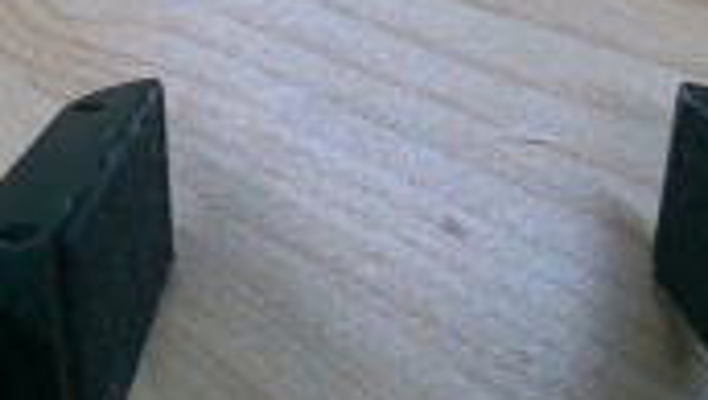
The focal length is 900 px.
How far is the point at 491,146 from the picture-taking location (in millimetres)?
114

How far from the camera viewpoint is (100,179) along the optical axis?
0.072 meters

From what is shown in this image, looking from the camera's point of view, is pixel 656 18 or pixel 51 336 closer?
pixel 51 336

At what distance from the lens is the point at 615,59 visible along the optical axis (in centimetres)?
11.9

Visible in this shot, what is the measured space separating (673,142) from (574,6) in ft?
0.129

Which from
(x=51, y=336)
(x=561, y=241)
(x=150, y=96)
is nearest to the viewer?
(x=51, y=336)

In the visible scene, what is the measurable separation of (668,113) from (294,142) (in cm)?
4.9

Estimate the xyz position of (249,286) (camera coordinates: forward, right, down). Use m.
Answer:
(0.106, -0.012, 0.010)

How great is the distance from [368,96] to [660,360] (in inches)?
1.86

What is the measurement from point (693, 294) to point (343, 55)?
0.053 metres

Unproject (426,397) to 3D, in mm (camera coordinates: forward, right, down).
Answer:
(101, 8, 22)

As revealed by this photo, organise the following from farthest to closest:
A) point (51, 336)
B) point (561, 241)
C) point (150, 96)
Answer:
point (561, 241)
point (150, 96)
point (51, 336)

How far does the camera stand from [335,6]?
0.122 m

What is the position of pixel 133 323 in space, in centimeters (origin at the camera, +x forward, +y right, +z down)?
(8.1, -2.0, 1.1)

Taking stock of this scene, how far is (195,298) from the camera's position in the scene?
0.345 feet

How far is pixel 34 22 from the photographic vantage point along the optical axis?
0.395 feet

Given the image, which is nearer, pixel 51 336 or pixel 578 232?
pixel 51 336

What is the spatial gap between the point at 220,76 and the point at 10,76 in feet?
0.091

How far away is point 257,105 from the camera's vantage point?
0.116 metres

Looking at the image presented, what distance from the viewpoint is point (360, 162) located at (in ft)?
0.369

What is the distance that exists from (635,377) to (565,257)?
1.5 centimetres

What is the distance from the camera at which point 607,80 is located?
118 mm
